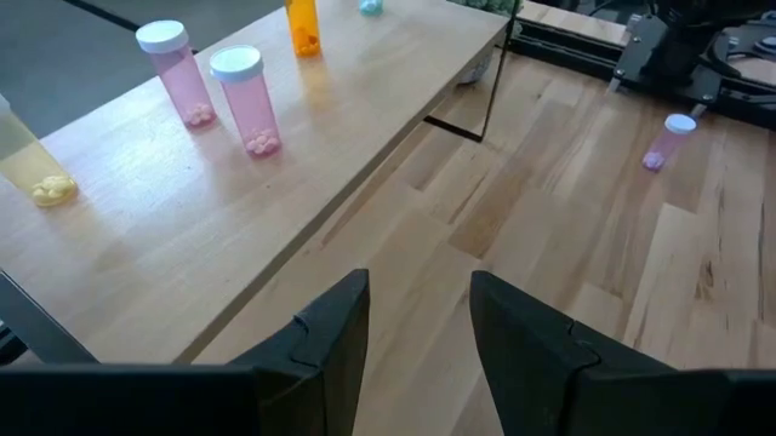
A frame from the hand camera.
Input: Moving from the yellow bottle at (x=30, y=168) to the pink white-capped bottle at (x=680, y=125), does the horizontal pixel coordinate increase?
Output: yes
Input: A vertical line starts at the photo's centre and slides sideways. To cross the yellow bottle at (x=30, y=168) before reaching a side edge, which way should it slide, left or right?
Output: left
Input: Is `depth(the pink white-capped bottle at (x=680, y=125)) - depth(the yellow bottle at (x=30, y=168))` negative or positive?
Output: positive
